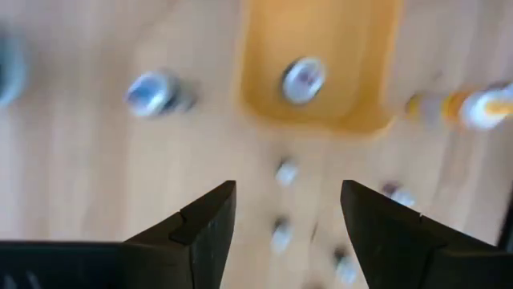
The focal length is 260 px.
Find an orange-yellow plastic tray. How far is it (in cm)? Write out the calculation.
Position in the image: (339, 31)
Opposite edges: (244, 55), (388, 68)
Size in the image = √((388 - 244)² + (68 - 55)²) = 145 px
Actual size ≈ 15.9 cm
Distance from the camera = focal length · actual size / size in the image = 260 · 15.9 / 145 = 28.5 cm
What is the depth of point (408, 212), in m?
0.077
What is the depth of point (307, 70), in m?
0.218
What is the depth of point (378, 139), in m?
0.310
